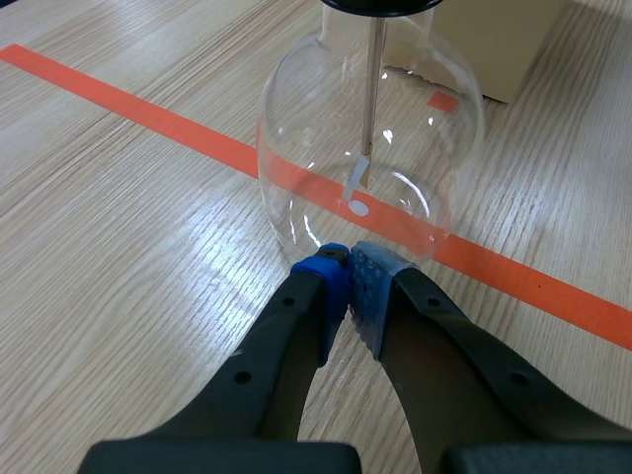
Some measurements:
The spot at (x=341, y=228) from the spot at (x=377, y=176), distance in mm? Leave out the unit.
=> 43
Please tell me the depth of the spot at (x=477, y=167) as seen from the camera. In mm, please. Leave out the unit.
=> 226
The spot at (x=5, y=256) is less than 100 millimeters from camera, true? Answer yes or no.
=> No.
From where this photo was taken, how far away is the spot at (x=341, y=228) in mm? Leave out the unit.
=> 200
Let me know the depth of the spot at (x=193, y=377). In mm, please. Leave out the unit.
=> 162
